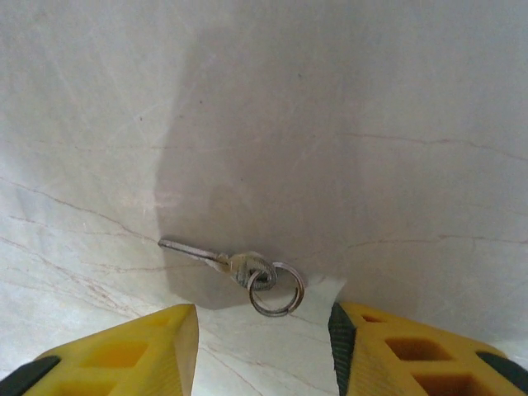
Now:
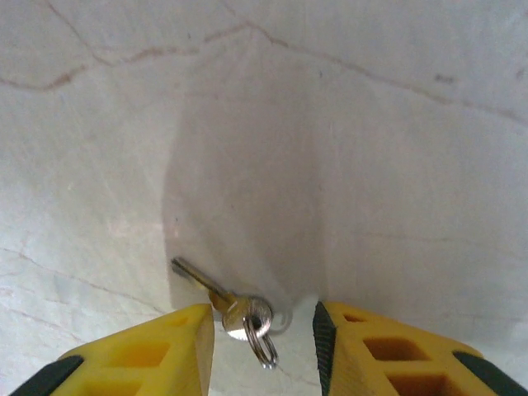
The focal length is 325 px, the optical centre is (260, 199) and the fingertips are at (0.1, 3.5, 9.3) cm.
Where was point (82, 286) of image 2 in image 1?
[47, 201]
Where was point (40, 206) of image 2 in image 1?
out of view
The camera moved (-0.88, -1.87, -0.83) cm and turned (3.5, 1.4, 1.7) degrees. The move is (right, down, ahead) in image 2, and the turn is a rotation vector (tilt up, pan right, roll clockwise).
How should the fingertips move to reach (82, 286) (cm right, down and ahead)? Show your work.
Match in image 1: (47, 201)
Lens distortion: small
With the camera's turn undone = (47, 201) rotated by (-3.5, -1.4, -1.7) degrees = (35, 228)
Disparity in y = 228 - 286 = -58 px
Pixels from centre = 228 - 199 = 29 px
Depth = (focal length * move down - pixels from centre * move ahead) / disparity = (325 * (-1.87) - 29 * (-0.83)) / (-58) = (-607.75 - (-24.07)) / (-58) = -583.68 / (-58) = 10.1 cm
Right of the camera = (x - centre x) * depth / focal length = (82 - 260) * 10.1 / 325 = -5.5 cm
Down from the camera = (y - centre y) * depth / focal length = (286 - 199) * 10.1 / 325 = 2.7 cm
Offset = (right, down, depth) - fingertips = (-5.5, 2.7, 10.1) - (0.1, 3.5, 9.3) = (-5.6, -0.8, 0.8) cm
Is that point where the fingertips would close? no
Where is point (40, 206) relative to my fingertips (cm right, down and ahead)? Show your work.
Match in image 1: out of view, so can't triangulate
Estimated depth: about 9.1 cm
Right of the camera = (x - centre x) * depth / focal length = (40 - 260) * 9.1 / 325 = -6.2 cm
Down from the camera = (y - centre y) * depth / focal length = (206 - 199) * 9.1 / 325 = 0.2 cm
Offset = (right, down, depth) - fingertips = (-6.2, 0.2, 9.1) - (0.1, 3.5, 9.3) = (-6.3, -3.3, -0.2) cm
Is that point where the fingertips would close? no
